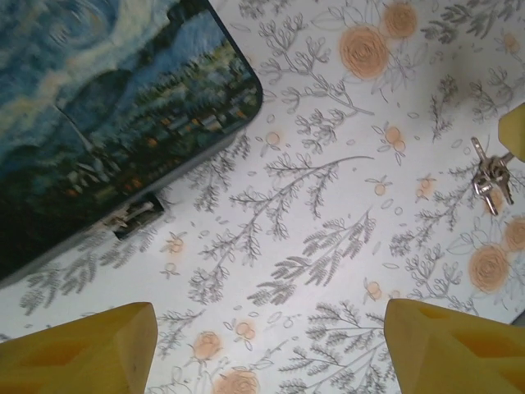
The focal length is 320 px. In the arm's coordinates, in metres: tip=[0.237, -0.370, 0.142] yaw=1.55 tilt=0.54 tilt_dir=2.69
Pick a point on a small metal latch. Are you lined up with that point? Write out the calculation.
Small metal latch: pixel (136, 217)
Where the gripper would land: (225, 256)
Offset right in the image ≈ -0.052 m
Offset up in the image ≈ 0.028 m
Image right, in the arm's axes = (cos(yaw), sin(yaw)) = (cos(1.55), sin(1.55)) = (0.021, 1.000)
Image up, in the arm's axes = (-sin(yaw), cos(yaw)) = (-1.000, 0.021)
Move = offset right * image right + offset up * image up = -0.052 * (0.021, 1.000) + 0.028 * (-1.000, 0.021) = (-0.029, -0.051) m
Goal = tip + move = (0.237, -0.370) + (-0.029, -0.051) = (0.208, -0.421) m
Distance to move = sqrt((-0.029)^2 + (-0.051)^2) = 0.059 m
Lined up (within 0.02 m)? 0.059 >= 0.02, so no
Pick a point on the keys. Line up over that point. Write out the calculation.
Keys: pixel (490, 176)
Where the gripper would land: (225, 256)
Offset right in the image ≈ 0.219 m
Offset up in the image ≈ 0.057 m
Image right, in the arm's axes = (cos(yaw), sin(yaw)) = (cos(1.55), sin(1.55)) = (0.021, 1.000)
Image up, in the arm's axes = (-sin(yaw), cos(yaw)) = (-1.000, 0.021)
Move = offset right * image right + offset up * image up = 0.219 * (0.021, 1.000) + 0.057 * (-1.000, 0.021) = (-0.052, 0.220) m
Goal = tip + move = (0.237, -0.370) + (-0.052, 0.220) = (0.185, -0.150) m
Distance to move = sqrt((-0.052)^2 + 0.220^2) = 0.226 m
Lined up before moving (within 0.02 m)? 0.226 >= 0.02, so no
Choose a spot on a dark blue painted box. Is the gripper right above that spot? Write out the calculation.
Dark blue painted box: pixel (107, 123)
Where the gripper would land: (225, 256)
Offset right in the image ≈ -0.055 m
Offset up in the image ≈ 0.066 m
Image right, in the arm's axes = (cos(yaw), sin(yaw)) = (cos(1.55), sin(1.55)) = (0.021, 1.000)
Image up, in the arm's axes = (-sin(yaw), cos(yaw)) = (-1.000, 0.021)
Move = offset right * image right + offset up * image up = -0.055 * (0.021, 1.000) + 0.066 * (-1.000, 0.021) = (-0.067, -0.054) m
Goal = tip + move = (0.237, -0.370) + (-0.067, -0.054) = (0.170, -0.424) m
Distance to move = sqrt((-0.067)^2 + (-0.054)^2) = 0.086 m
Lined up (within 0.02 m)? 0.086 >= 0.02, so no
